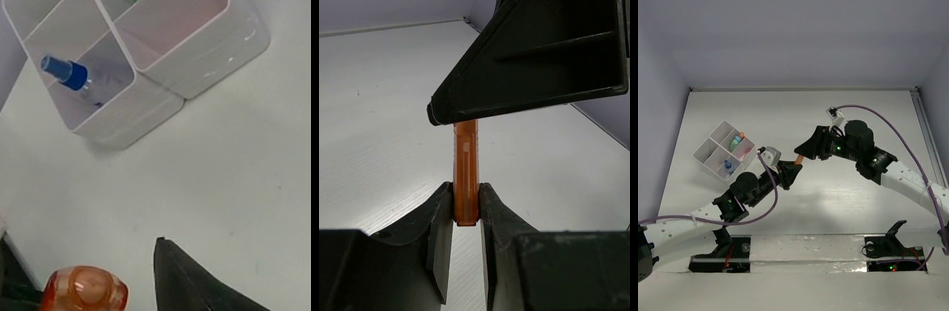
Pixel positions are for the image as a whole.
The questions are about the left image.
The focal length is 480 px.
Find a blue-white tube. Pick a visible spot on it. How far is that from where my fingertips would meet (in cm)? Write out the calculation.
Where the fingertips would meet: pixel (77, 252), depth ~ 14.9 cm
Blue-white tube: pixel (68, 75), depth ~ 41.1 cm
Ahead = object depth - fingertip depth = 41.1 - 14.9 = 26.2 cm
Right of the fingertips ~ -1.7 cm
Down from the fingertips ~ -11.7 cm
Straight-line distance = sqrt(ahead**2 + right**2 + down**2) = sqrt(26.2**2 + (-1.7)**2 + (-11.7)**2) = 28.7 cm
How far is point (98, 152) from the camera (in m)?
0.530
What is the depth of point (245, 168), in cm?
39.3
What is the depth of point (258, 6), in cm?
41.6
